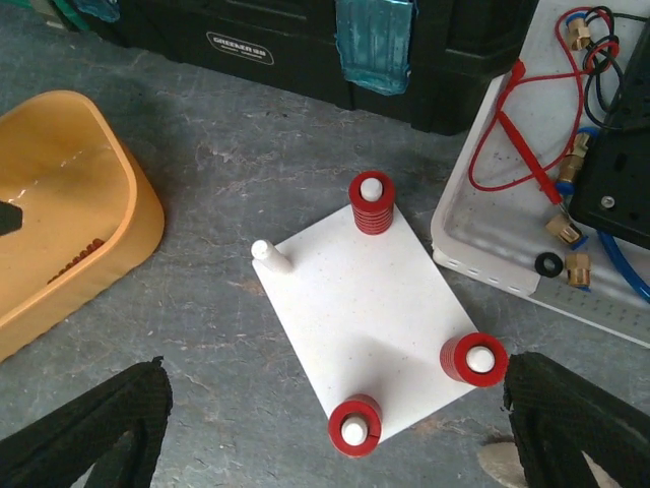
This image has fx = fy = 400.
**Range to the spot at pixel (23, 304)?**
Roughly 26.7 centimeters from the viewpoint.

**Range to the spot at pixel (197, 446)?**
Roughly 28.8 centimeters from the viewpoint.

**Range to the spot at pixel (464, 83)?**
Roughly 25.2 centimeters from the viewpoint.

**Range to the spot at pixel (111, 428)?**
Roughly 7.3 centimeters from the viewpoint.

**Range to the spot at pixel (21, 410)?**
Roughly 31.4 centimeters from the viewpoint.

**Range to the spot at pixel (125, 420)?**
Roughly 7.7 centimeters from the viewpoint.

